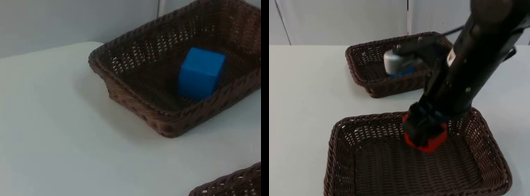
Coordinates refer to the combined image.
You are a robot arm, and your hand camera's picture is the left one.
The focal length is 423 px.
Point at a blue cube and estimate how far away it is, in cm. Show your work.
Location: (201, 72)
Edge pixels: (191, 99), (207, 51)
Size in pixels = sqrt((207 - 191)^2 + (99 - 51)^2) = 51 px
Actual size: about 7.1 cm
Distance = focal length * actual size / size in pixels = 423 * 7.1 / 51 = 58.9 cm
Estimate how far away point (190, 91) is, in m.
0.616
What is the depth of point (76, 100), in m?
0.671
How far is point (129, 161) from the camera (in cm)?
57.4
